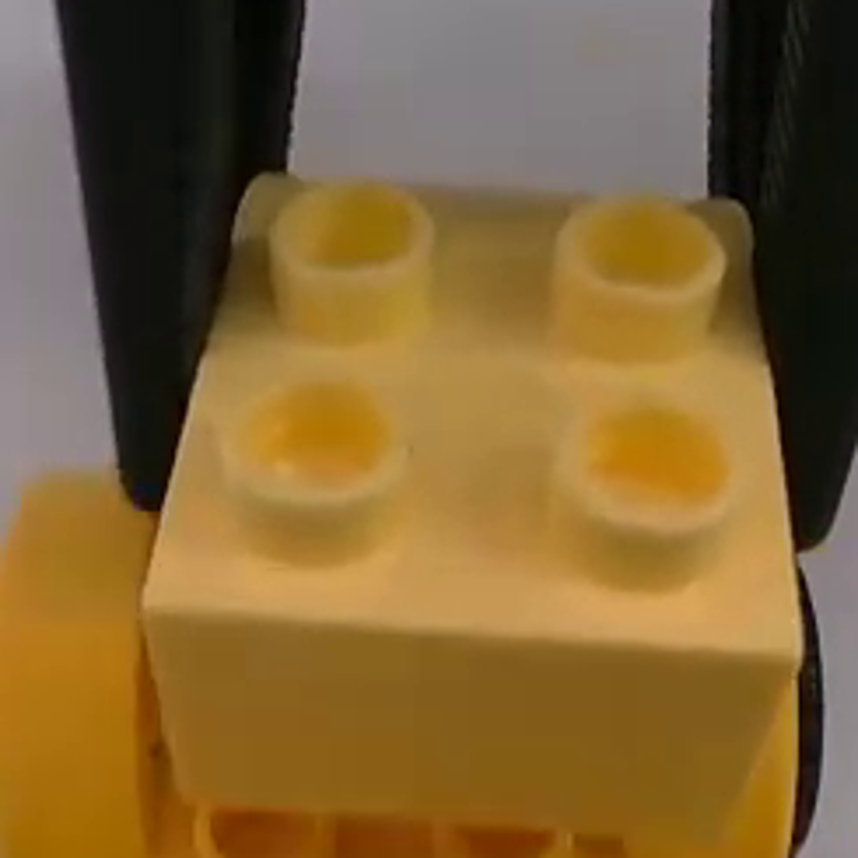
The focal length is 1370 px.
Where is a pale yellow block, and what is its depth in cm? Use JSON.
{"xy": [471, 579], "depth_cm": 6.9}
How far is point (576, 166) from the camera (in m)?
0.172
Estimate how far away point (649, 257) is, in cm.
7.8
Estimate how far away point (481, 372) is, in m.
0.076
